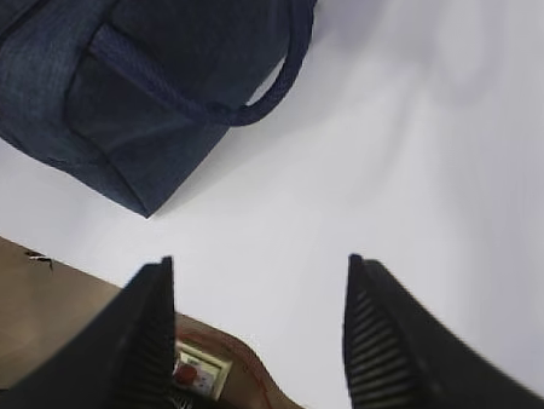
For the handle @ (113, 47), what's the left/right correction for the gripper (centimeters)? 7.1 centimeters left
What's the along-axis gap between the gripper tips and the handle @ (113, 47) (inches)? 8.4 inches
